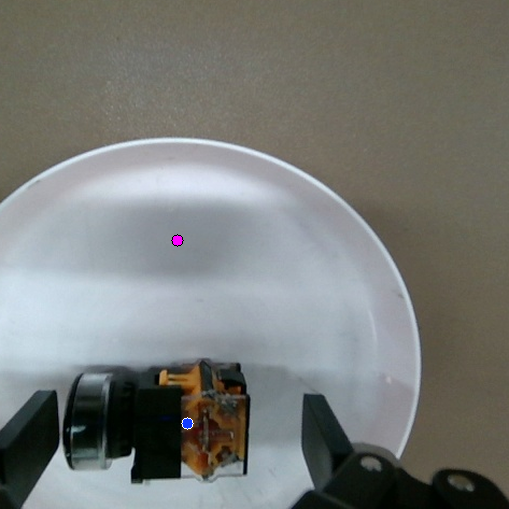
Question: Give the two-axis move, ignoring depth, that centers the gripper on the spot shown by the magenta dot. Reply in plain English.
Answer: Aligning the claw with the spot shown by the magenta dot in the tool frame takes 0.2 centimeters left and 6.4 centimeters up.

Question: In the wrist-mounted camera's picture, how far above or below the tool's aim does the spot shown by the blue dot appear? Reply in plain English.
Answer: In the gripper's frame, the spot shown by the blue dot sits relative to its pointing line, up or down, at 0.1 centimeters down.

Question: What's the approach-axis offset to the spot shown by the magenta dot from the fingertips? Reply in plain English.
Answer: The axial distance from the jaws to the spot shown by the magenta dot is 0.6 centimeters.

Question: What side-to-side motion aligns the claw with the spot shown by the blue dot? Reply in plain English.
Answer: Lining my fingers up with the spot shown by the blue dot takes a sideways move of 0.2 centimeters right.

